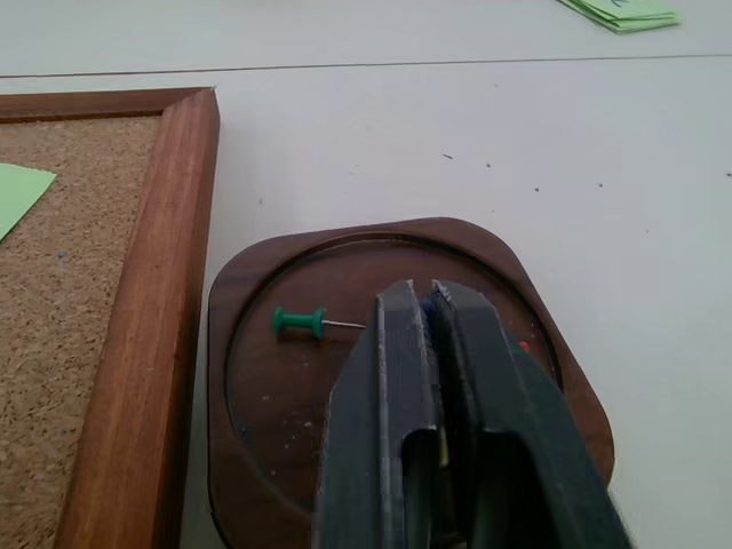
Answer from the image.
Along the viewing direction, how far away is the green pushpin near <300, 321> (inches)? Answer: Depth: 4.7 in.
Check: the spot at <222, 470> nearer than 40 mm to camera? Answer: no
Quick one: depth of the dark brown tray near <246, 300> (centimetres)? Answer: Estimated at 12.3 cm.
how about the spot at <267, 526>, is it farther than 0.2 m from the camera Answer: no
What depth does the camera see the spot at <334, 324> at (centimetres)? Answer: Maybe 12.0 cm.
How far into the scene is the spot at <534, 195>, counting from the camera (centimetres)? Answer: Depth: 17.9 cm.
